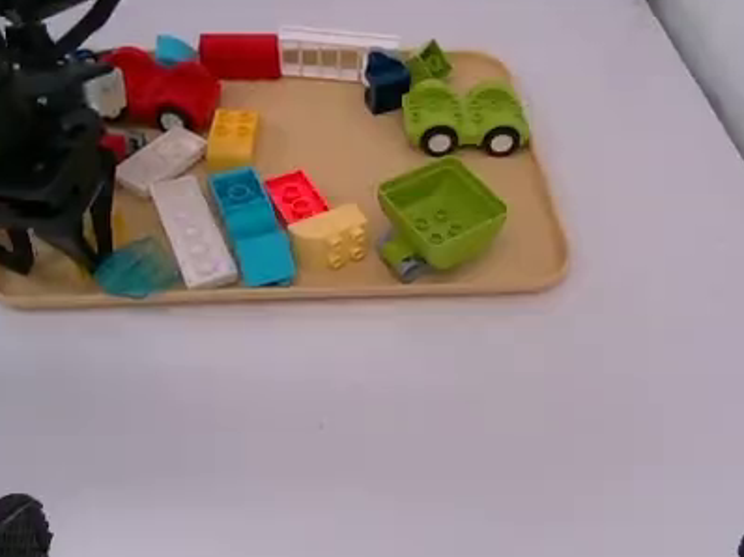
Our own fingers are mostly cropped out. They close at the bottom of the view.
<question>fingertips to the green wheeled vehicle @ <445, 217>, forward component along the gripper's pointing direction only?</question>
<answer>382mm</answer>
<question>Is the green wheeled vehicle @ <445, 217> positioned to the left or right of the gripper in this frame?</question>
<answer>right</answer>
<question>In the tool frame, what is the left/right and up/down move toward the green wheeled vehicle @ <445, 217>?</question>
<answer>30mm to the right, 112mm down</answer>
